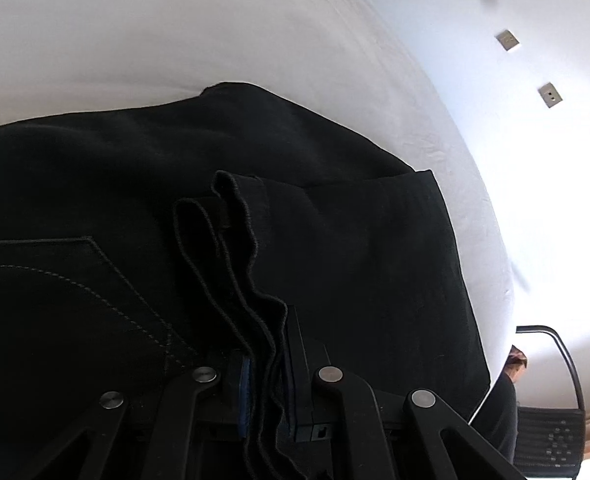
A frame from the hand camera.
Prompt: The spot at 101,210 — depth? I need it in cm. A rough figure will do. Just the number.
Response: 11

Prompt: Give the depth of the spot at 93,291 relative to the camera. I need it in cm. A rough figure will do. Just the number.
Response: 10

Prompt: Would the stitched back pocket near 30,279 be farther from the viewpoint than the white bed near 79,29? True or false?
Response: false

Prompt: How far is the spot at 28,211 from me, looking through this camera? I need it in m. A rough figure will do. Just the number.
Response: 0.09

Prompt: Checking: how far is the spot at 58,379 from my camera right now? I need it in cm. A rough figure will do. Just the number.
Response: 8

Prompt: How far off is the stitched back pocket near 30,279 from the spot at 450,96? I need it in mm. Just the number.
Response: 924

